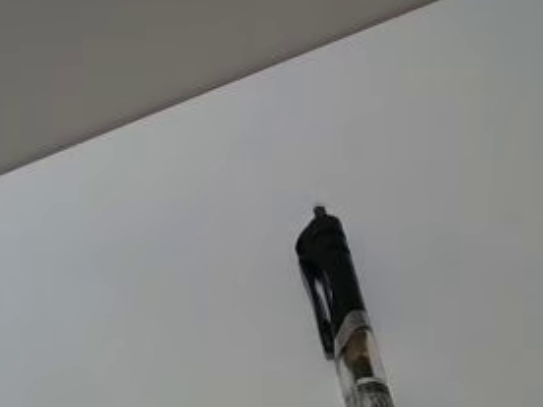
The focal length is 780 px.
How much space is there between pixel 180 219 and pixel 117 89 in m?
0.080

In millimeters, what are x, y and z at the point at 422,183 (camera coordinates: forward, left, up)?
(274, -54, 7)

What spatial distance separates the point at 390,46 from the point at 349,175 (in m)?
0.093

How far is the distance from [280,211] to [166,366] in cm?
7.3

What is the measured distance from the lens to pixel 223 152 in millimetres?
308

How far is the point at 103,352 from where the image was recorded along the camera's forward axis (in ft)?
0.785

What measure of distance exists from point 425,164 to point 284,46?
107 mm

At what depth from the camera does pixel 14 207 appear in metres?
0.305

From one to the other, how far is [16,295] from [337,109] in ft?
0.466

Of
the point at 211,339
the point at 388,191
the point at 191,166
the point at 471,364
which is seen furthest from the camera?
the point at 191,166

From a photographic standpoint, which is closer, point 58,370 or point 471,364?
point 471,364

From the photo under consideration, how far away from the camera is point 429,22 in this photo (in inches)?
14.18

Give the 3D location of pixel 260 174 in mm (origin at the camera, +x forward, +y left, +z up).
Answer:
(293, 3, 11)

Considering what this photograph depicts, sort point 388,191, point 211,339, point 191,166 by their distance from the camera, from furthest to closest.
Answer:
point 191,166 → point 388,191 → point 211,339

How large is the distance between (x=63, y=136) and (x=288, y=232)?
0.392 ft

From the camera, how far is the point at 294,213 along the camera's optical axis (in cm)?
27.3

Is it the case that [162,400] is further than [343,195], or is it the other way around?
[343,195]

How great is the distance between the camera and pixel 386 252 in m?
0.250

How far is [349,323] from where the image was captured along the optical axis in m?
0.212

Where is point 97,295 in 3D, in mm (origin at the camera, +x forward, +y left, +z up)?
(259, 57, -31)

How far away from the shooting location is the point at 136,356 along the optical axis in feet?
0.772

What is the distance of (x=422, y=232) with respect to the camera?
0.834 ft

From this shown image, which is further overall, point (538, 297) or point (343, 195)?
point (343, 195)
